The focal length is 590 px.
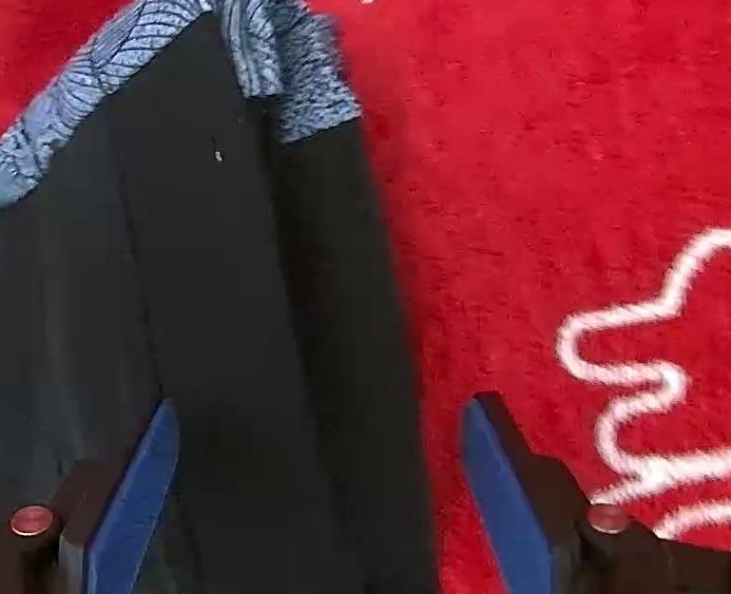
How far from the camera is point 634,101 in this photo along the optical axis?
0.132 m

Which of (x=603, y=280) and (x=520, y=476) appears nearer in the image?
(x=520, y=476)

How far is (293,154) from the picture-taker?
5.34 inches

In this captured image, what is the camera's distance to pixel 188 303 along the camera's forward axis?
12.7cm

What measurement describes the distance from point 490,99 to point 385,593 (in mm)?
130

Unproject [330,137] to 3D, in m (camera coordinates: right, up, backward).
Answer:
(-0.008, 0.038, -0.135)

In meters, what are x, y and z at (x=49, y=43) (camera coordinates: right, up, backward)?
(-0.172, 0.137, -0.263)

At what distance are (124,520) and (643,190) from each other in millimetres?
131

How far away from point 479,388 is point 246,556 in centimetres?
7.3

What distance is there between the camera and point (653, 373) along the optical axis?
12.6 cm

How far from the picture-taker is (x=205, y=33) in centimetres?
12.3

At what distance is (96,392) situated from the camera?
0.149 m

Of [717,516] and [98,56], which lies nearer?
[717,516]

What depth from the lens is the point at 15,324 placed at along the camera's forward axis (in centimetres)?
19.4

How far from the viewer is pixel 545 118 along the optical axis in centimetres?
14.6

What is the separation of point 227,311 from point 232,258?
0.037 feet
